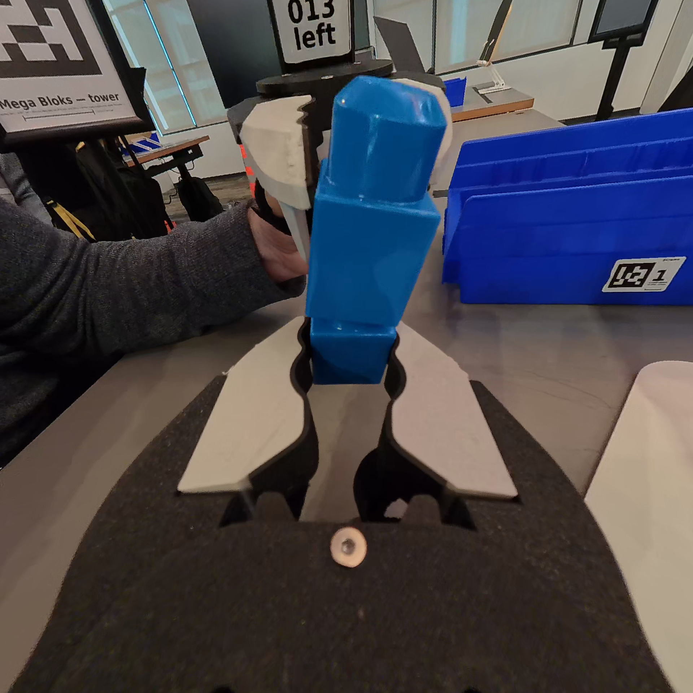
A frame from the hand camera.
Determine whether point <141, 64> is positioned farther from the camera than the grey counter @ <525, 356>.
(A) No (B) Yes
B
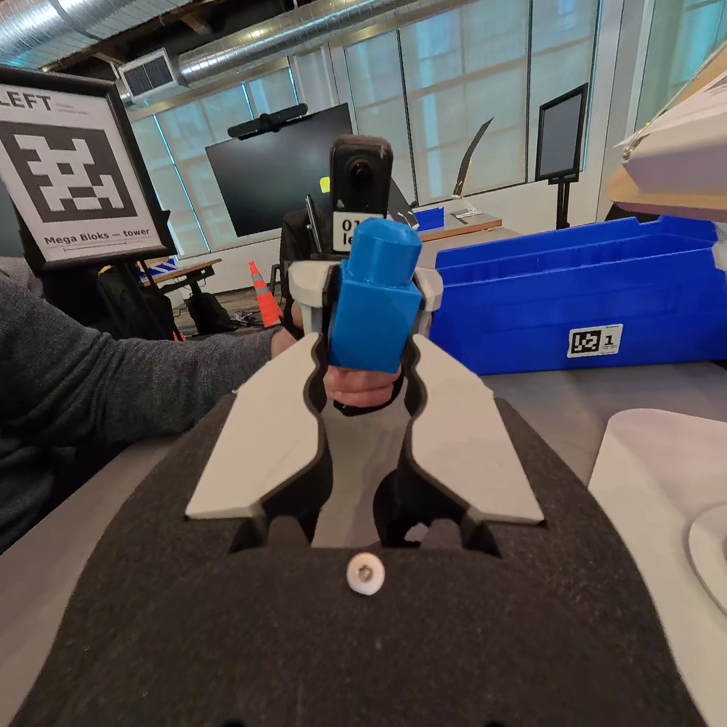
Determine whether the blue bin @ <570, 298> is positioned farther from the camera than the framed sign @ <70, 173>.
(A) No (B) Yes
A
